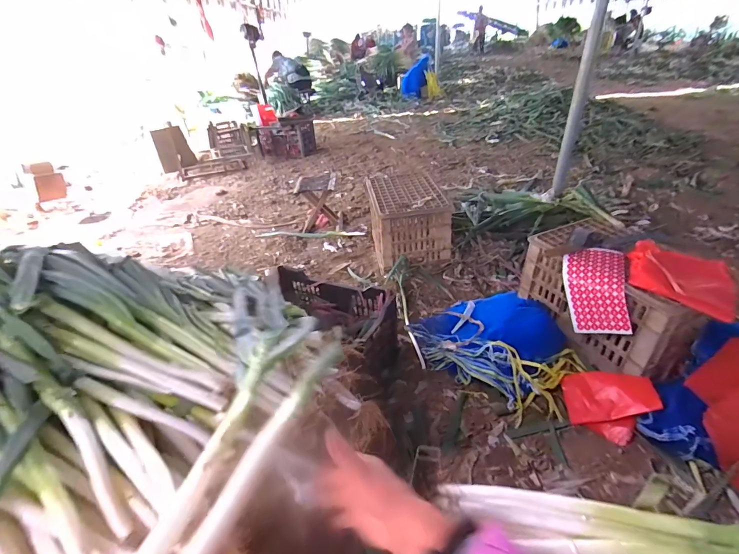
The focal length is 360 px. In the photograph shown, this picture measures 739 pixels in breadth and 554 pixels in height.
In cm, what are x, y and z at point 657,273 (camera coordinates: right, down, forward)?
(78.0, -1.0, 98.5)

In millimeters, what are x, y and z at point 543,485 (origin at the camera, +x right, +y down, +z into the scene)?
(427, 511, 892)

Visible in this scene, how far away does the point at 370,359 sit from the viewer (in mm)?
1159

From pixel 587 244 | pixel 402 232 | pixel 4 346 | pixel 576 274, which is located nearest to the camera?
pixel 4 346

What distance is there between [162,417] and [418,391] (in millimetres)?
729

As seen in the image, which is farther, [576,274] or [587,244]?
[587,244]

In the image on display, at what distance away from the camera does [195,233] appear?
2268 millimetres

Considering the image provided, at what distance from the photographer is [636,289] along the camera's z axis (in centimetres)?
98.7

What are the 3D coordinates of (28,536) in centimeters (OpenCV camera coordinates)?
(-46.5, 35.3, 49.6)

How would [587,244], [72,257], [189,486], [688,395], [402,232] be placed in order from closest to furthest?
[189,486] → [72,257] → [688,395] → [587,244] → [402,232]

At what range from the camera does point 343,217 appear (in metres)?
2.270

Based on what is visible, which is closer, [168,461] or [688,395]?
[168,461]

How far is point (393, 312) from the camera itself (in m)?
1.180

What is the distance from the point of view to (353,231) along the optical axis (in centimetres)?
204.5

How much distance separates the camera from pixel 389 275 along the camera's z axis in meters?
1.636

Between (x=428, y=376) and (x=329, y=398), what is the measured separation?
0.487 m

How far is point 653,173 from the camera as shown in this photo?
82.67 inches

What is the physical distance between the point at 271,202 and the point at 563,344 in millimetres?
2017

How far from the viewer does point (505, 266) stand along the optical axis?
1.660 meters

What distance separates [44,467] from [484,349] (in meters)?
1.025

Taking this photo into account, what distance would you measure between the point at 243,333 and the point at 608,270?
102.4 centimetres

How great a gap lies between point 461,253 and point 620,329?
2.624 feet

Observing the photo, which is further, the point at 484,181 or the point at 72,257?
the point at 484,181
